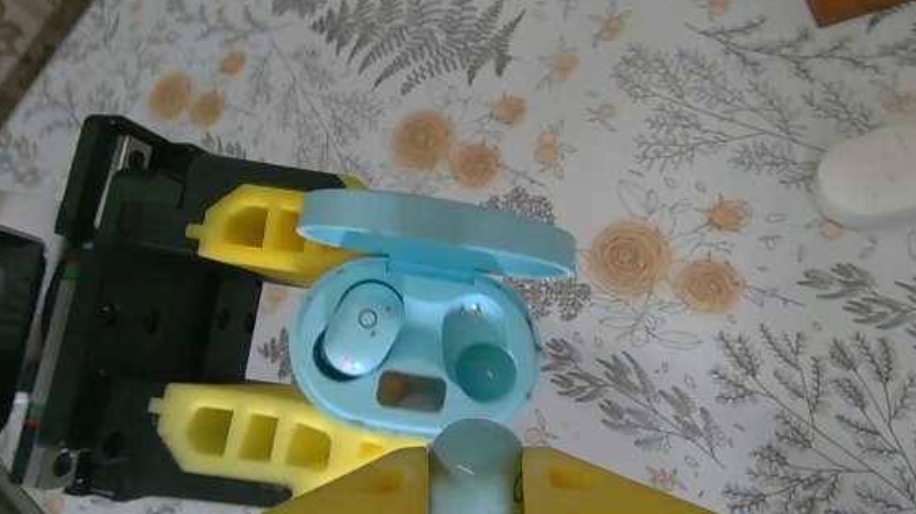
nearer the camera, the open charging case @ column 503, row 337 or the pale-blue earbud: The pale-blue earbud
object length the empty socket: 24 mm
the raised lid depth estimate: 119 mm
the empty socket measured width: 14 mm
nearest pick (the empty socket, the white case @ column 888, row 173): The empty socket
